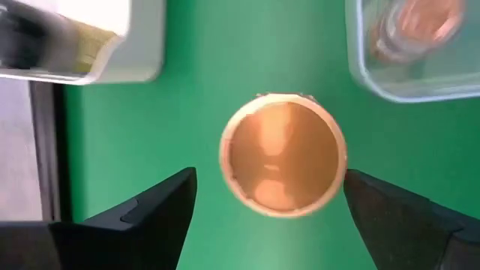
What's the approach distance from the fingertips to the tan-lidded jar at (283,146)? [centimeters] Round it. 1 centimeter
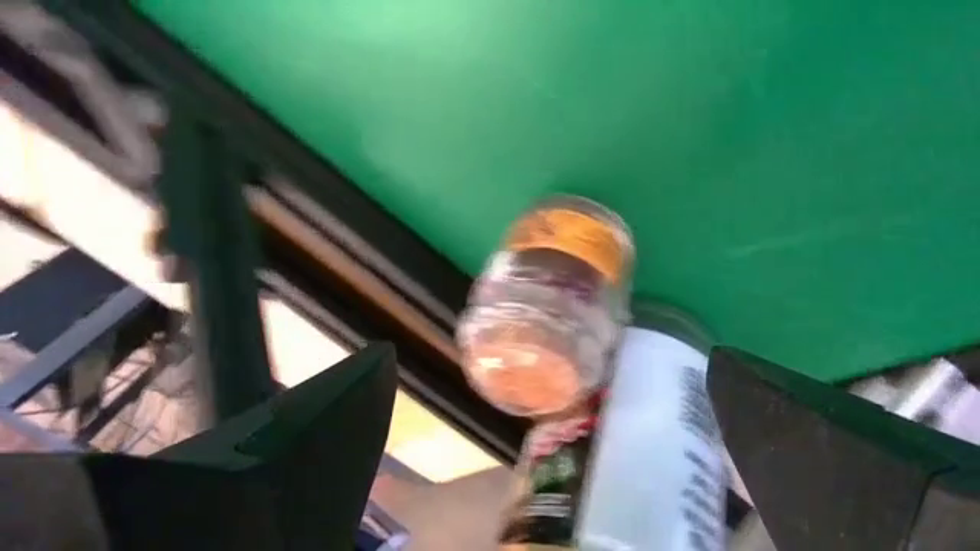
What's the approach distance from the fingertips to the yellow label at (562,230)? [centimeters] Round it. 4 centimeters
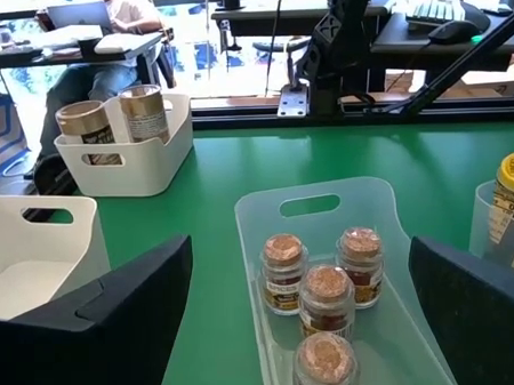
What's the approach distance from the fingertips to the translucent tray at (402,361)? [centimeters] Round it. 12 centimeters
